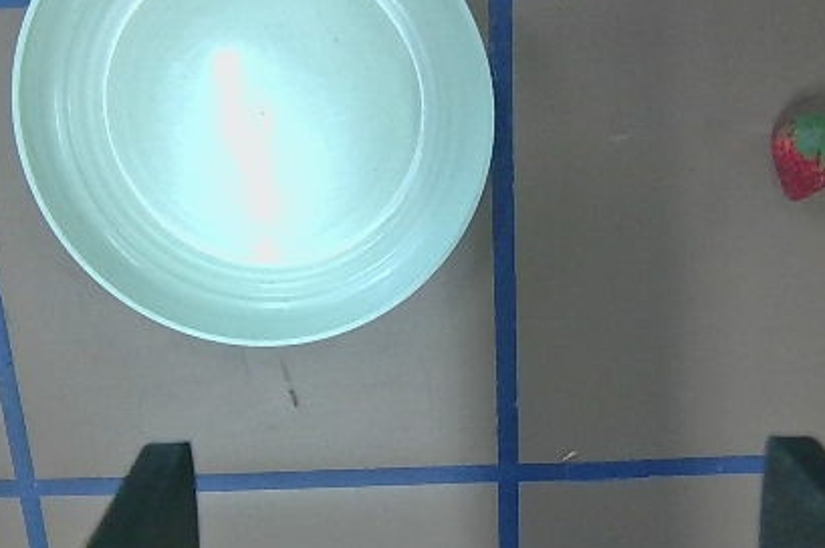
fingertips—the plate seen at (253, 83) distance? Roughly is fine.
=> 27 cm.
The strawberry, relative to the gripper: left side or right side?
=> Right.
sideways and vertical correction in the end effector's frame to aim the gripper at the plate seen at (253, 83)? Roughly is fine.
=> Left 8 cm / up 5 cm.
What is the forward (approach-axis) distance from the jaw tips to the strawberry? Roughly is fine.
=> 23 cm.
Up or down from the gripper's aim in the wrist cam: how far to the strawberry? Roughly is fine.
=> Up 3 cm.
